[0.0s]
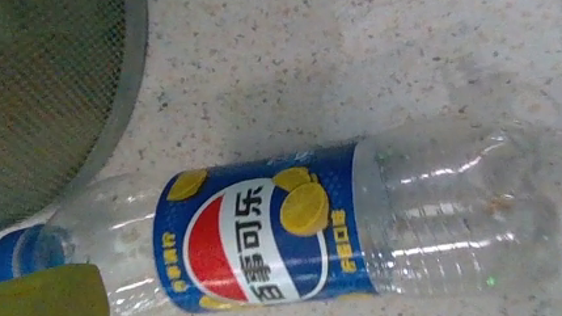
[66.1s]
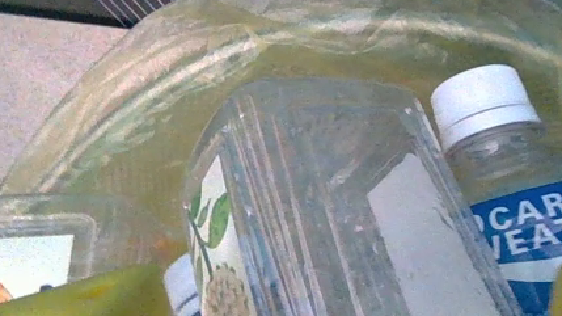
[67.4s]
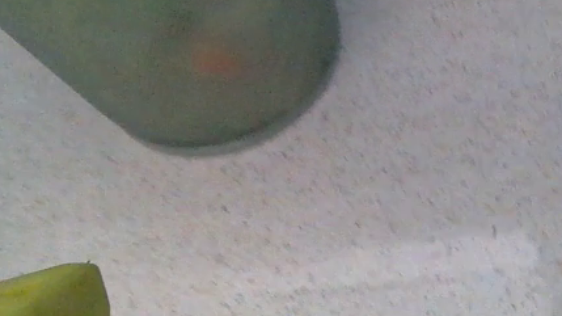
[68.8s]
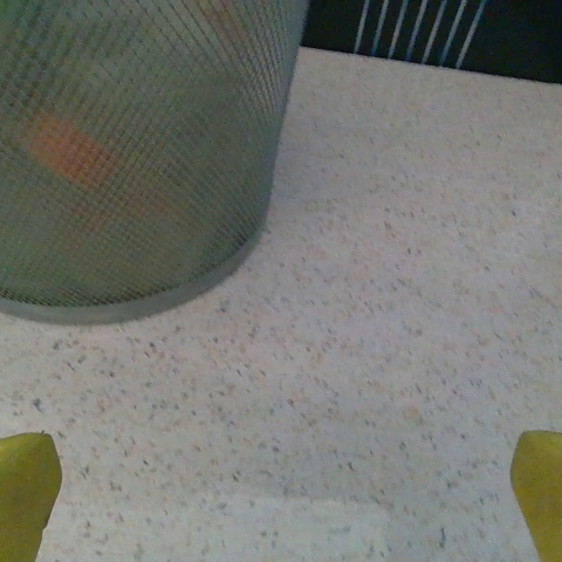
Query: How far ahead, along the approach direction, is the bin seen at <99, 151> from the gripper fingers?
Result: 3.7 inches
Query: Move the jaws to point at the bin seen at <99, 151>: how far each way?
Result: left: 2.5 inches, then up: 1.7 inches
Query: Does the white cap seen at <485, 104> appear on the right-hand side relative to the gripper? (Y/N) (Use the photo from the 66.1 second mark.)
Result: Y
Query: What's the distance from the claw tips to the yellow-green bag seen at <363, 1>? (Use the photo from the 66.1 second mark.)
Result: 4.1 inches
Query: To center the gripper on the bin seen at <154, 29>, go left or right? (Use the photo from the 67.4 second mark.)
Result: left
